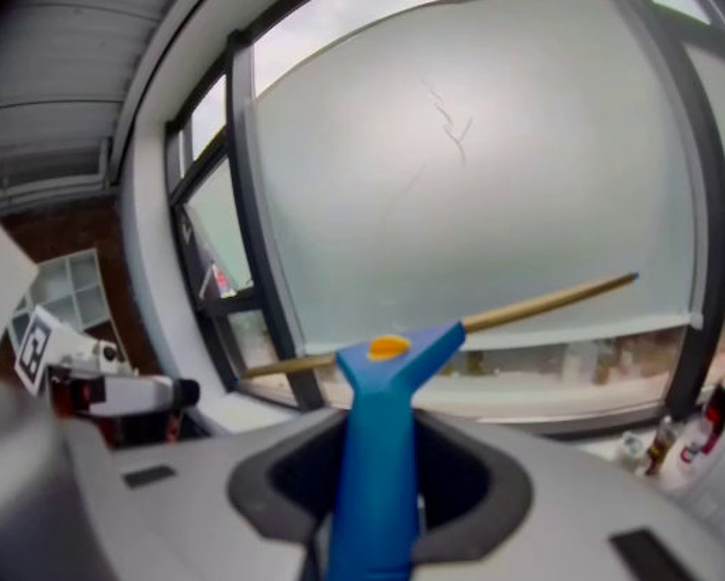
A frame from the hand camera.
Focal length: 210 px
The distance between the lens and the spot at pixel [437, 266] is 63 centimetres.
Relative to the camera, the spot at pixel [426, 303] sits at a depth of 67 centimetres.
The depth at the blue handle near [377, 474] is 7 centimetres.
The distance separating the blue handle near [377, 474] and the spot at pixel [262, 158] is roughly 116 centimetres.
Of the spot at pixel [503, 367] and the spot at pixel [381, 419], the more distant from the viewpoint is the spot at pixel [503, 367].
Looking through the camera, the spot at pixel [228, 307] is about 114 centimetres away.
